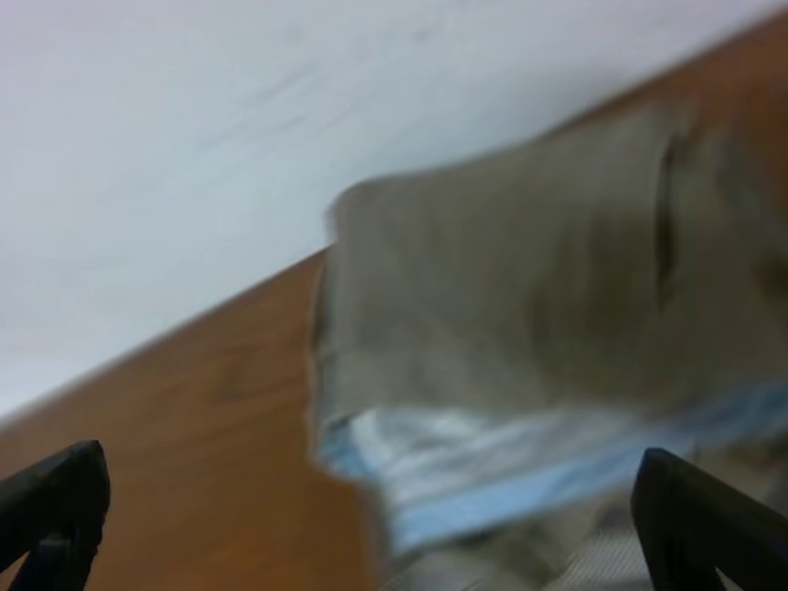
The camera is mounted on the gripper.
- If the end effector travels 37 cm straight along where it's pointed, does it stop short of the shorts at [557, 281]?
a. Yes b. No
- b
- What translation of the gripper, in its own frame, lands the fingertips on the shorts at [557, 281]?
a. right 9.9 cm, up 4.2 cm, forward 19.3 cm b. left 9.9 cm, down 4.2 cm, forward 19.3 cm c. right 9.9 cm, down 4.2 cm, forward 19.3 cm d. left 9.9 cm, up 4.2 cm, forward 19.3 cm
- c
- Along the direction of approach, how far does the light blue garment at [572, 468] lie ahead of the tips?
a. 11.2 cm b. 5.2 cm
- a
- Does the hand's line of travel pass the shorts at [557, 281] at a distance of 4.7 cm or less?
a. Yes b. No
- b
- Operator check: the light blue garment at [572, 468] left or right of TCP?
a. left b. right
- b
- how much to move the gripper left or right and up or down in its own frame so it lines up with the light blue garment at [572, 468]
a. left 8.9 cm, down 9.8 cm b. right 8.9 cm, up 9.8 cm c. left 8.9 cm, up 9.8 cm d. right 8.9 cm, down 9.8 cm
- d
